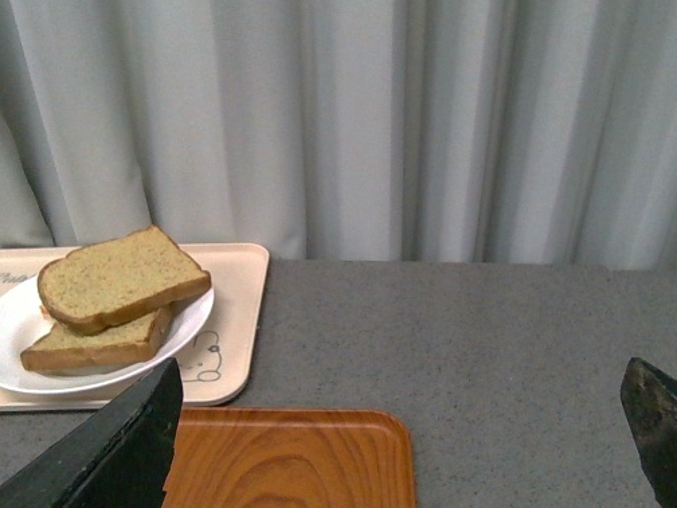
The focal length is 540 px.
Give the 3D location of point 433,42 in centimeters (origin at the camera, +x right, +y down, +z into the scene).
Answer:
(10.3, -22.9, 57.5)

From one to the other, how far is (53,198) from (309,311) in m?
0.355

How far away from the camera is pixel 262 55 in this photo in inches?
22.12

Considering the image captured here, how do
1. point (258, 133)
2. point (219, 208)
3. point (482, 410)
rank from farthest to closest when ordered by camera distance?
1. point (219, 208)
2. point (258, 133)
3. point (482, 410)

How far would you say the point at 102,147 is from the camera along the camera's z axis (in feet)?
1.988

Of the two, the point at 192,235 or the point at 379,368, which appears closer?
the point at 379,368

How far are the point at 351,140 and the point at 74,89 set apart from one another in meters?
0.300

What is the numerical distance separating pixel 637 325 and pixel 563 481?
0.787 feet

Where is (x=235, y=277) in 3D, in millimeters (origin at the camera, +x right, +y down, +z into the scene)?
(-123, 28, 645)

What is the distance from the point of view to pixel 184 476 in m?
0.410

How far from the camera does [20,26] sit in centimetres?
53.1

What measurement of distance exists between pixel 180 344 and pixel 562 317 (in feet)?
1.302

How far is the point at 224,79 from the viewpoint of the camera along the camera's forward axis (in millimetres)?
570

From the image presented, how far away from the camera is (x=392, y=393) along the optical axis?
0.483m

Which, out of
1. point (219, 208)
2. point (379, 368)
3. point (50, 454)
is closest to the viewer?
point (50, 454)

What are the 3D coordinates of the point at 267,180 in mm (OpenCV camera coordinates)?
(-84, -88, 641)

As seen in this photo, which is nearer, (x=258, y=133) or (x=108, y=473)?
(x=108, y=473)

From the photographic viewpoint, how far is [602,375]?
0.497 m

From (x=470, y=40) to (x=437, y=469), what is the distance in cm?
41.9

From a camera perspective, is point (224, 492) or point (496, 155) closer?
point (224, 492)

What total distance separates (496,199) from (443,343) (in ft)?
0.725

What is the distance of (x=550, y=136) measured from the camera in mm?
601

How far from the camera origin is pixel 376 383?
494mm
